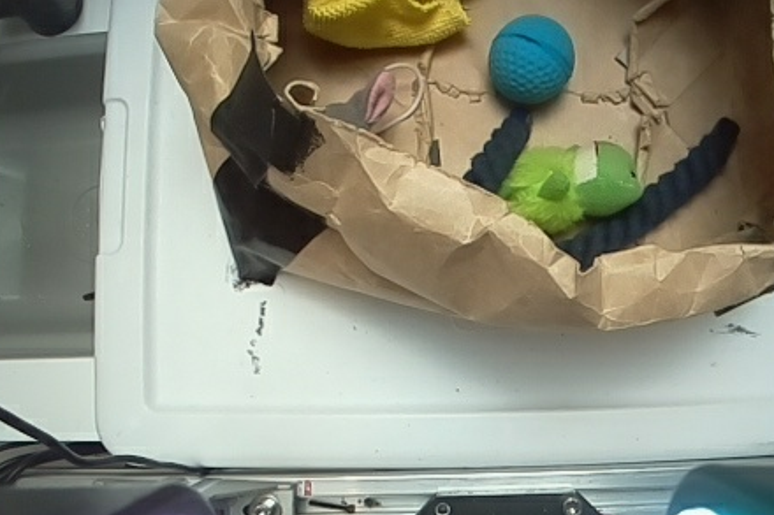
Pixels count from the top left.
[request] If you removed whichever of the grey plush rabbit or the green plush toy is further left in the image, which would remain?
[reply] the green plush toy
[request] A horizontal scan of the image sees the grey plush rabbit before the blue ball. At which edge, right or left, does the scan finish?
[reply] right
